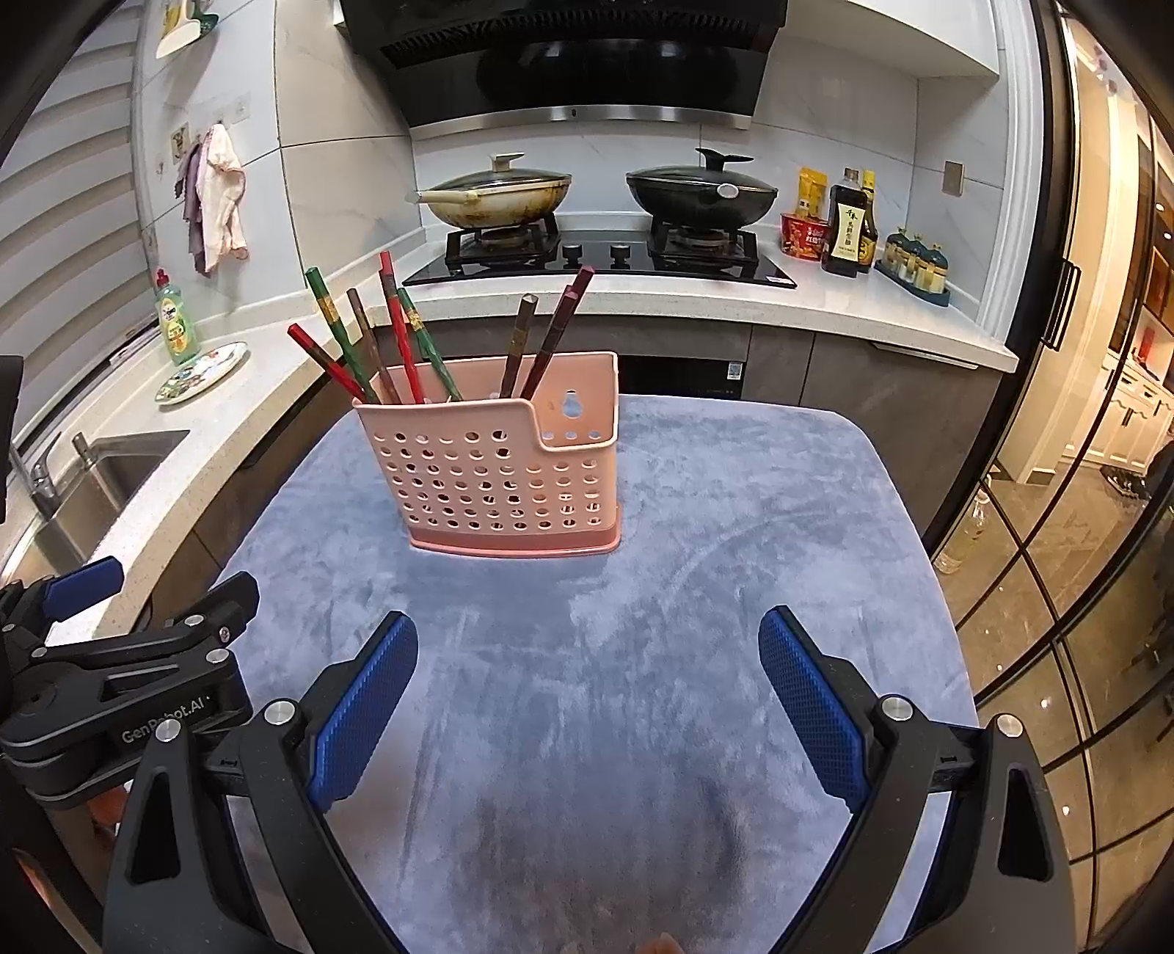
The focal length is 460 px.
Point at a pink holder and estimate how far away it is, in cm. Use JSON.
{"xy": [483, 475], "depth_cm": 31.0}
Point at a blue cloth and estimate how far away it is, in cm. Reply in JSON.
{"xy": [588, 766], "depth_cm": 23.8}
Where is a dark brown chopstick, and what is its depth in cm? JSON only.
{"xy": [527, 306], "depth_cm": 21.2}
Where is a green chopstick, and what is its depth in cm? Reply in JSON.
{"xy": [315, 282], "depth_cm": 21.3}
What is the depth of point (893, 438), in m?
0.807
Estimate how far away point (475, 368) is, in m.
0.323
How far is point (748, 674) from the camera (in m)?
0.276
